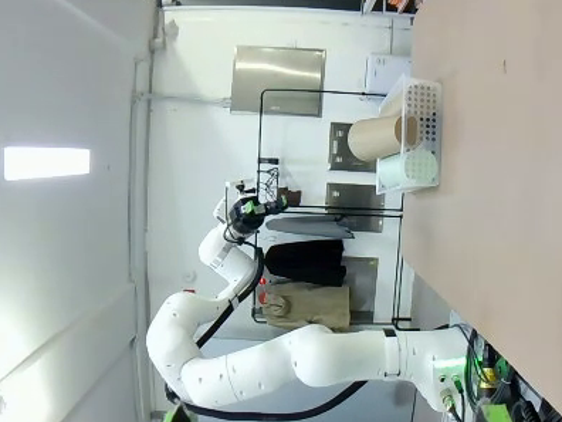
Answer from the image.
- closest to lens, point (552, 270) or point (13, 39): point (552, 270)
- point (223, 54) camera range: 4.13m
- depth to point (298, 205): 4.20m
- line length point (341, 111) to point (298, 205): 0.84m
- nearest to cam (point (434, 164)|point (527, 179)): point (527, 179)
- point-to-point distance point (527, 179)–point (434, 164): 0.41m
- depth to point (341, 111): 4.11m
